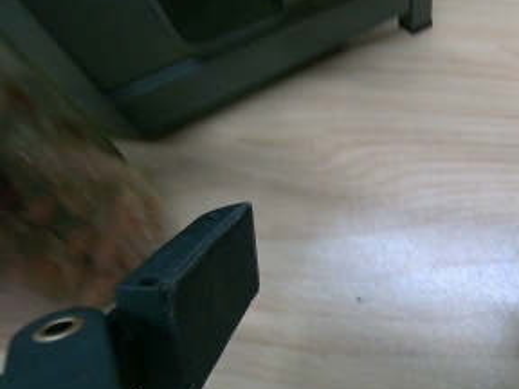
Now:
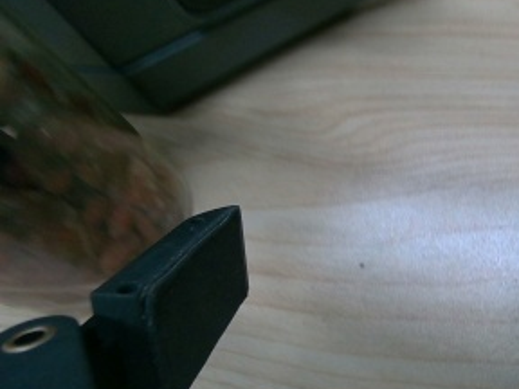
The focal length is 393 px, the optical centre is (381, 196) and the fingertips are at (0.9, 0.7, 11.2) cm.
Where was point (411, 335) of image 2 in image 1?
[412, 372]
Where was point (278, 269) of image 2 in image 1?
[272, 304]
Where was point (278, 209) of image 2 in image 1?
[271, 241]
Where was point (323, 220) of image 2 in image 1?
[318, 253]
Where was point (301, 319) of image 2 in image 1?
[297, 357]
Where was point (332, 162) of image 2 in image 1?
[326, 194]
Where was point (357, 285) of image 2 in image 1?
[355, 320]
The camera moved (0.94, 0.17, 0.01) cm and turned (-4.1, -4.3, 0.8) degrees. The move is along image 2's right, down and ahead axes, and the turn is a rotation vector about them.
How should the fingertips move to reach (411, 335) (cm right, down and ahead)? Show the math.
Match in image 1: (412, 372)
Lens distortion: small
Corrected for the turn = (412, 372) rotated by (4.1, 4.3, -0.8) degrees = (443, 340)
Parallax in x = 443 - 411 = 32 px
Pixels from centre = 443 - 381 = 62 px
Depth = (focal length · move right - pixels from centre · move ahead) / parallax = (393 · 0.94 - 62 · 0.01) / 32 = (369.42 - 0.62) / 32 = 368.8 / 32 = 11.5 cm
Right of the camera = (x - centre x) · depth / focal length = (411 - 381) · 11.5 / 393 = 0.9 cm
Down from the camera = (y - centre y) · depth / focal length = (335 - 196) · 11.5 / 393 = 4.1 cm
From the fingertips = (right, down, depth) - fingertips = (0.9, 4.1, 11.5) - (0.9, 0.7, 11.2) = (0.0, 3.4, 0.3) cm
Would closing now pinch that exact spot? no
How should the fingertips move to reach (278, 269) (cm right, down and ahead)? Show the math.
Match in image 1: (272, 304)
Lens distortion: small
Corrected for the turn = (272, 304) rotated by (4.1, 4.3, -0.8) degrees = (306, 274)
Parallax in x = 306 - 278 = 28 px
Pixels from centre = 306 - 381 = -75 px
Depth = (focal length · move right - pixels from centre · move ahead) / parallax = (393 · 0.94 - (-75) · 0.01) / 28 = (369.42 - (-0.75)) / 28 = 370.17 / 28 = 13.2 cm
Right of the camera = (x - centre x) · depth / focal length = (278 - 381) · 13.2 / 393 = -3.5 cm
Down from the camera = (y - centre y) · depth / focal length = (269 - 196) · 13.2 / 393 = 2.5 cm
From the fingertips = (right, down, depth) - fingertips = (-3.5, 2.5, 13.2) - (0.9, 0.7, 11.2) = (-4.4, 1.8, 2.0) cm
Would closing now pinch that exact spot? no
